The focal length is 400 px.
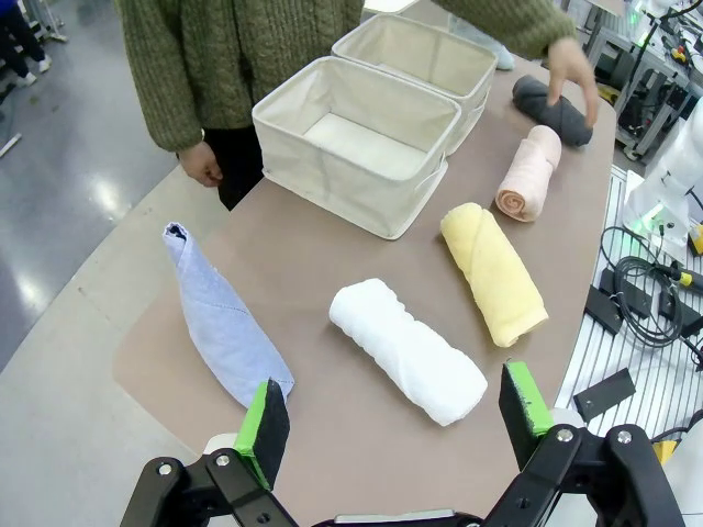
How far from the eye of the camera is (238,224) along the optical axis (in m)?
0.64

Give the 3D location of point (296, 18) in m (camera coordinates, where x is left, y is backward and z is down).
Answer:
(0.096, -0.619, -0.451)

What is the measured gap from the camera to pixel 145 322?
0.55 metres

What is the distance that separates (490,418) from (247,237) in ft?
1.51

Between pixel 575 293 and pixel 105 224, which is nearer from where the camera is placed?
pixel 575 293

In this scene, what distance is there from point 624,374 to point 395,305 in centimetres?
54.9

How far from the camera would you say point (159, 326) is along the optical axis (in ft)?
1.80

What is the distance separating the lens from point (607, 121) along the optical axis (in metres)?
0.83

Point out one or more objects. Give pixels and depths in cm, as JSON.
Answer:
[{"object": "lavender cone", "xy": [220, 320], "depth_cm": 43.5}, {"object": "white roll", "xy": [409, 348], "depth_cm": 47.2}]

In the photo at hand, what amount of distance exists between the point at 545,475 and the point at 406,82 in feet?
2.18

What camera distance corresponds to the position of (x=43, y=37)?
8.926 feet

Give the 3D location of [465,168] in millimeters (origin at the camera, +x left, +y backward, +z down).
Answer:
(-220, -716, -187)

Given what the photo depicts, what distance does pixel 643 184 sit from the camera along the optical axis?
32.79 inches

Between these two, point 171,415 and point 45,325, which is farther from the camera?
point 45,325

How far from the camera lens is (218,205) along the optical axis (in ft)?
5.72

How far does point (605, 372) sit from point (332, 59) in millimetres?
812

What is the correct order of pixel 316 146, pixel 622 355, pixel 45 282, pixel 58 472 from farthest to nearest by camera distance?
pixel 45 282 > pixel 58 472 > pixel 622 355 > pixel 316 146

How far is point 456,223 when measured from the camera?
0.58 m
